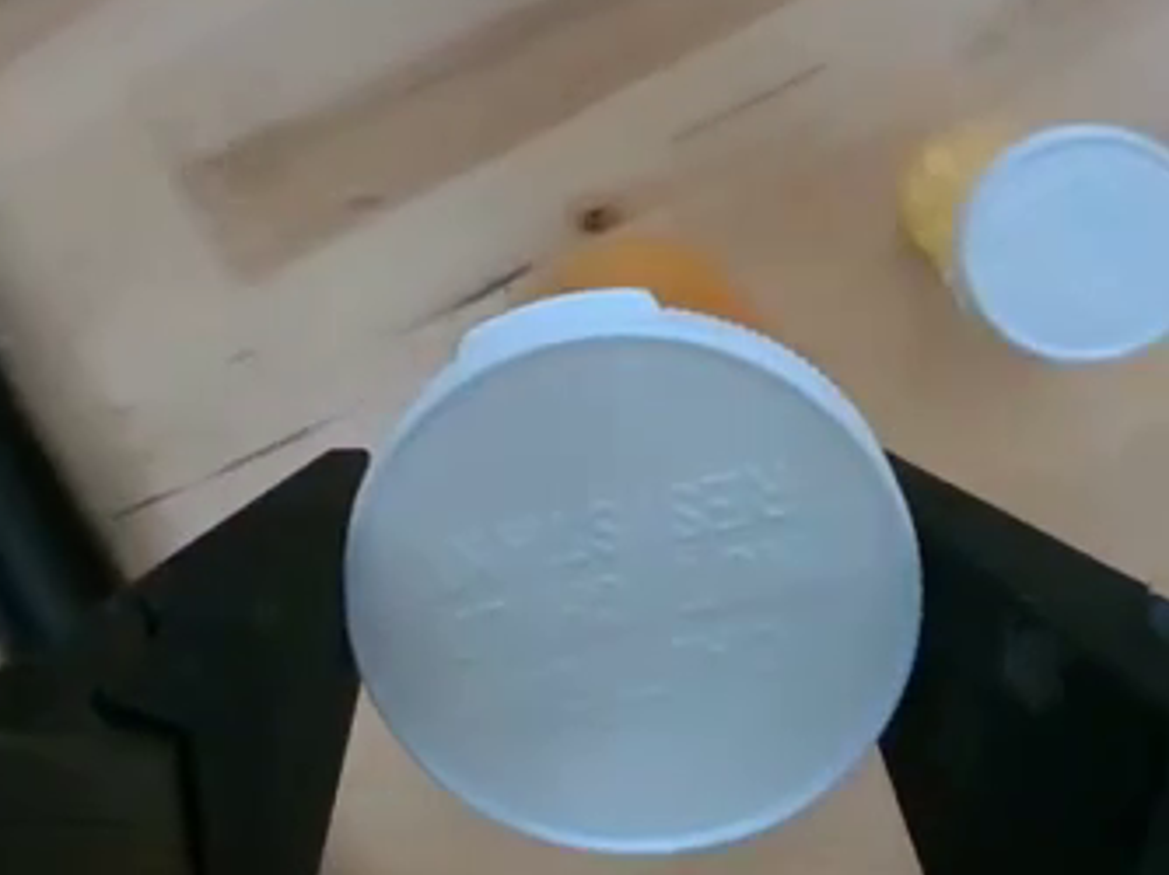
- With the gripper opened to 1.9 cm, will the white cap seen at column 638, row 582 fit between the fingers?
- No.
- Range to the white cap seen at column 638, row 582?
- 9.4 cm.
